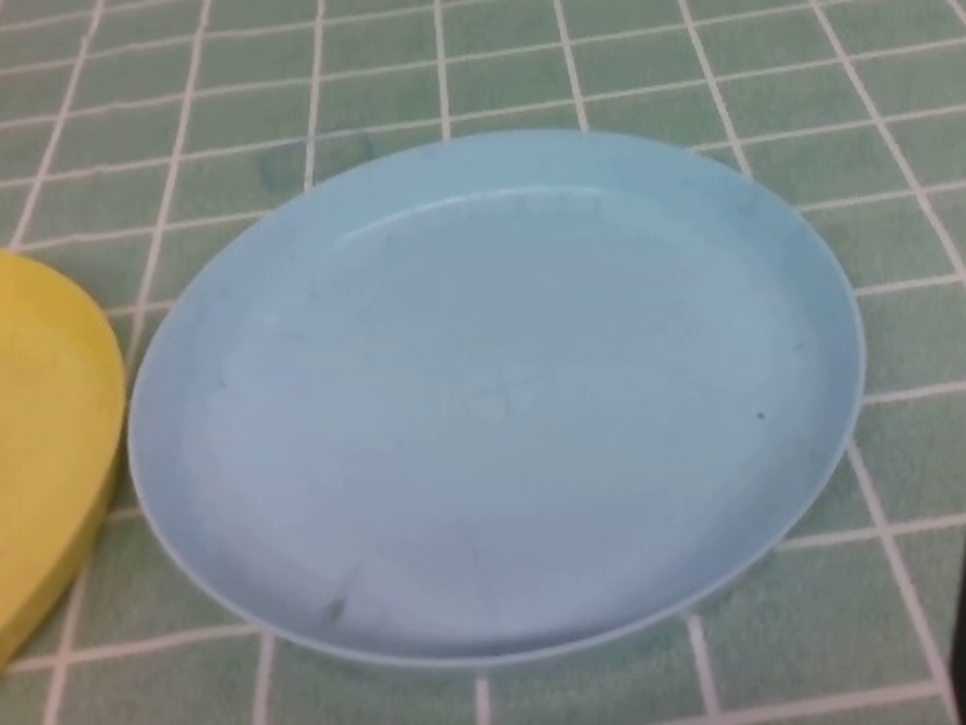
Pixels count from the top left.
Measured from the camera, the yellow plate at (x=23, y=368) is 35.4 centimetres away.
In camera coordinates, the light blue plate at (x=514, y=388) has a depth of 33.4 centimetres.
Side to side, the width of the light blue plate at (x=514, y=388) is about 18.9 centimetres.
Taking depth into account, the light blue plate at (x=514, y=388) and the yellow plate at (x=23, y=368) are 14.3 centimetres apart.
